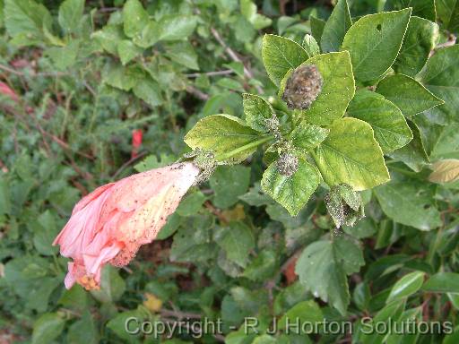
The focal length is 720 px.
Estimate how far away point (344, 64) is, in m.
0.301
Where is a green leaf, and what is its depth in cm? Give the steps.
Location: (224, 138)
Edge pixels: (188, 132), (266, 141)
Span in the image = √((266 − 188)² + (141 − 132)²) = 79 px
Actual span ≈ 3.5 cm
Distance from the camera = focal length × actual span ÷ span in the image = 720 × 3.5 ÷ 79 = 31.9 cm
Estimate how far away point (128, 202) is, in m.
0.306
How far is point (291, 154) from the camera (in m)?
0.310
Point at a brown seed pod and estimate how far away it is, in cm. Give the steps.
Location: (303, 87)
Edge pixels: (290, 107), (315, 65)
Span in the image = √((315 − 290)² + (107 − 65)²) = 49 px
Actual span ≈ 2.0 cm
Distance from the camera = focal length × actual span ÷ span in the image = 720 × 2.0 ÷ 49 = 29.4 cm
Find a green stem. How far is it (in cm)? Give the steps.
Location: (243, 149)
Edge pixels: (216, 159), (272, 136)
Span in the image = √((272 − 216)² + (159 − 136)²) = 61 px
Actual span ≈ 2.7 cm
Distance from the camera = focal length × actual span ÷ span in the image = 720 × 2.7 ÷ 61 = 31.9 cm
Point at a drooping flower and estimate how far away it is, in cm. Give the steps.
Location: (121, 219)
Edge pixels: (65, 277), (189, 162)
Span in the image = √((189 − 65)² + (277 − 162)²) = 169 px
Actual span ≈ 7.2 cm
Distance from the camera = focal length × actual span ÷ span in the image = 720 × 7.2 ÷ 169 = 30.7 cm
